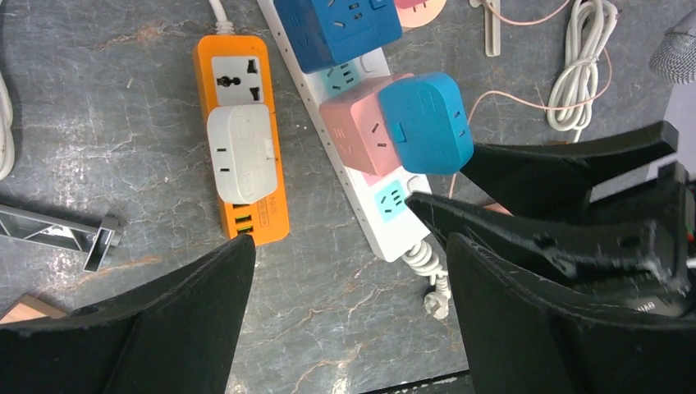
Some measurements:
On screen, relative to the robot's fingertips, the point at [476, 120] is higher.
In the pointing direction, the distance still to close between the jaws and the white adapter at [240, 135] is 9 centimetres.
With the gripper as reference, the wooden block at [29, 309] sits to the left.
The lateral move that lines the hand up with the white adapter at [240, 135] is 7 centimetres left.
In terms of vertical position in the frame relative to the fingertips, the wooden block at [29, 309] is further down.
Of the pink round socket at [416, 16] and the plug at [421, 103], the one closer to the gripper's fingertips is the plug.
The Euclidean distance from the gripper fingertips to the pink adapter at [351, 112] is 12 centimetres.
